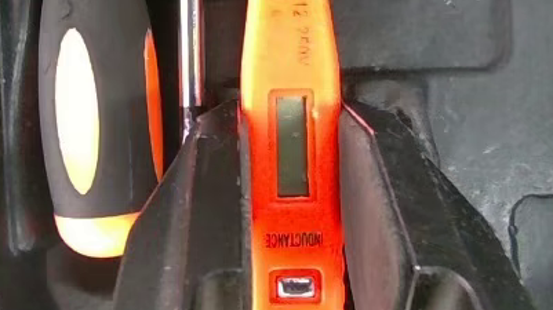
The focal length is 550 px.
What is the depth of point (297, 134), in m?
0.091
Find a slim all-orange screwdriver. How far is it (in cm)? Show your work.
Location: (280, 102)
Edge pixels: (242, 82), (340, 80)
Span in pixels = √((340 - 242)² + (82 - 80)²) = 98 px
Physical span ≈ 1.7 cm
Depth = focal length × physical span / span in pixels = 550 × 1.7 / 98 = 9.5 cm
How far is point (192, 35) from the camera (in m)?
0.109
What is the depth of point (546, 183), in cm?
10.6
